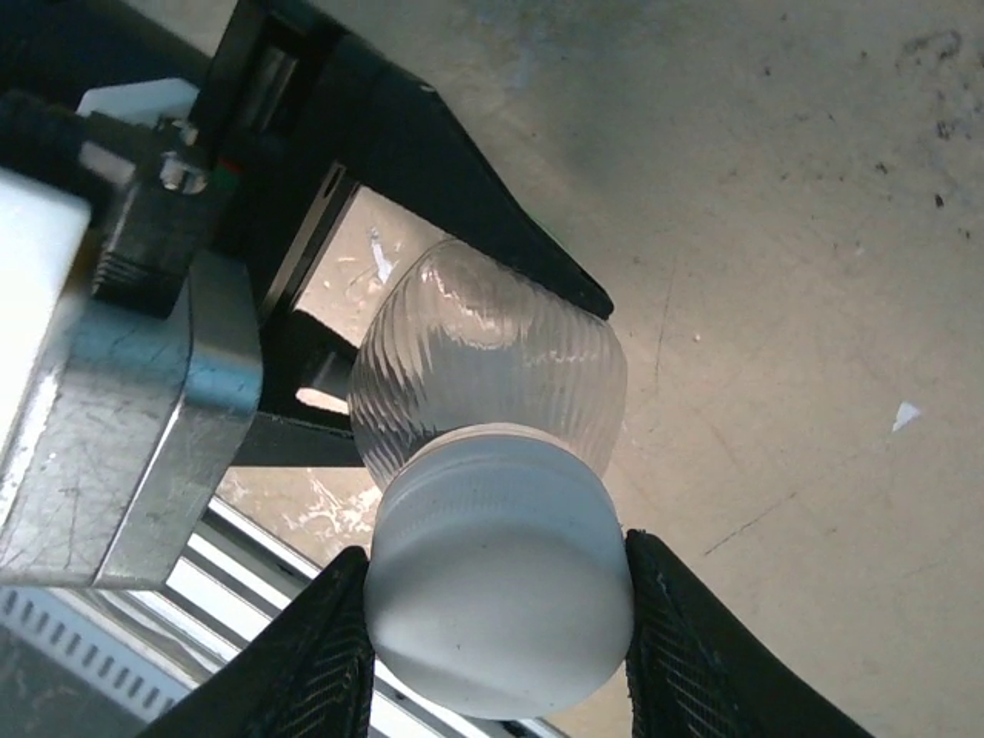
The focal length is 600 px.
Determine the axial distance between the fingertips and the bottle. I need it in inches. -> 1.8 inches along the approach axis.
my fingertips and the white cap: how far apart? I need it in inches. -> The fingertips are 0.6 inches from the white cap.
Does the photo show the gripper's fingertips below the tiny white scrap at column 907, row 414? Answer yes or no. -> Yes.
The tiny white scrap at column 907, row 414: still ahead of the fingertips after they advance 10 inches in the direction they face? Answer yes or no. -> No
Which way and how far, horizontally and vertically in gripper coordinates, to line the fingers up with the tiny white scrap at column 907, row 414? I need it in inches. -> You'd move 7.1 inches to the right and 2.7 inches down.
